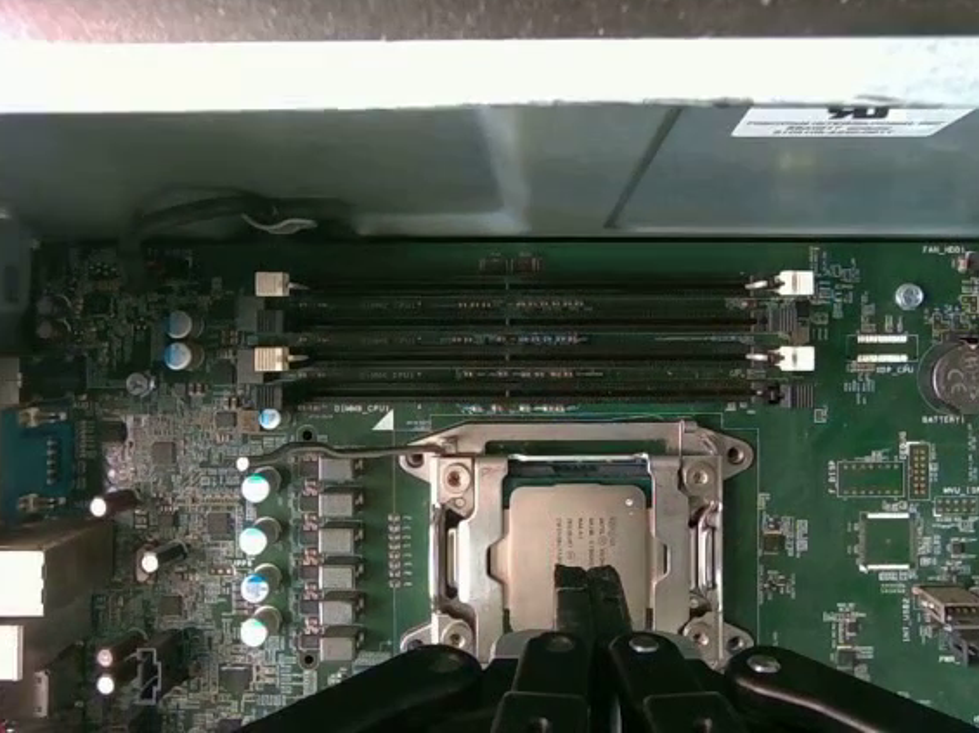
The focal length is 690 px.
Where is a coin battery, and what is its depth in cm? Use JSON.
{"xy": [962, 378], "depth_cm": 19.6}
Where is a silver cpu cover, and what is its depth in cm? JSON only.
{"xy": [468, 551], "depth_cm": 19.3}
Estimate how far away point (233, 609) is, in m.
0.20
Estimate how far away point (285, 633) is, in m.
0.20
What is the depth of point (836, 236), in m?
0.20
